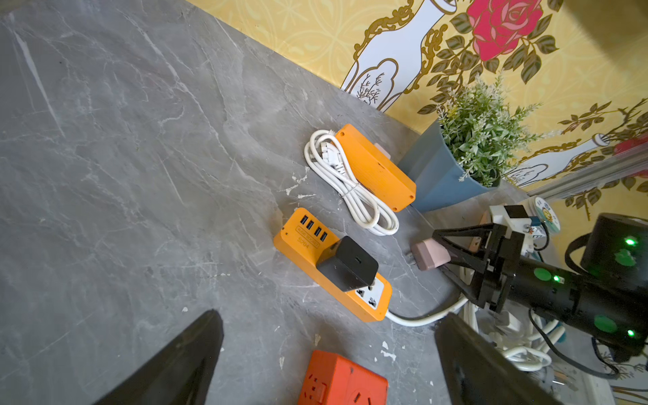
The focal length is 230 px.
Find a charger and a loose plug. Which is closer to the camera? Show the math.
Charger: pixel (346, 264), depth ≈ 22.0 cm
Loose plug: pixel (429, 253), depth ≈ 29.1 cm
Compare the depths: 22.0 < 29.1
Answer: charger
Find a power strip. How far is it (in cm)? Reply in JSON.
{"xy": [297, 245], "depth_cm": 25.9}
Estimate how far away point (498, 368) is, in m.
0.06
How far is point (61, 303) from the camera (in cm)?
18.1
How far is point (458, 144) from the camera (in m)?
0.33
